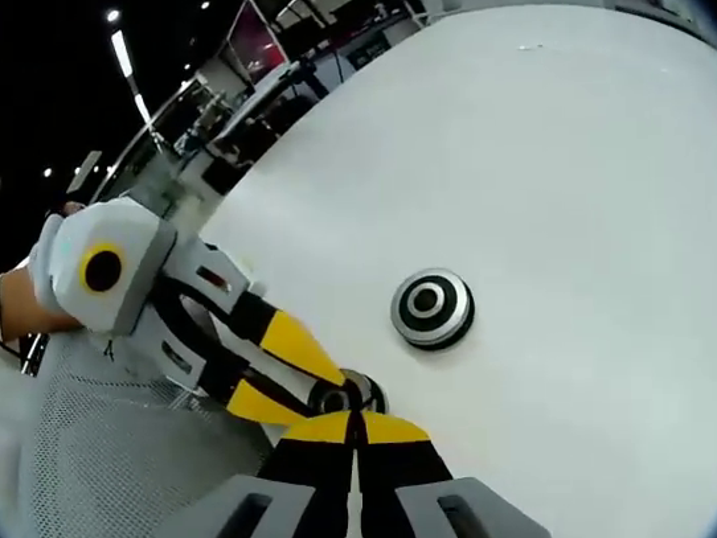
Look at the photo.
In this picture, how far from the camera is the held wheel at (355,397), in centimeters? A rough figure will do. 13 cm
depth from camera for the surface at (296,415)
Give it in centimeters. A rough figure will do. 12 cm
distance camera the surface at (557,467)
Give it in centimeters. A rough figure will do. 7 cm
Using depth, how far is the held wheel at (355,397) from the surface at (519,307), in centimeters? A rough figure will do. 10 cm
How far off is the surface at (390,432) from whoever took this picture, in centimeters? A rough figure will do. 8 cm
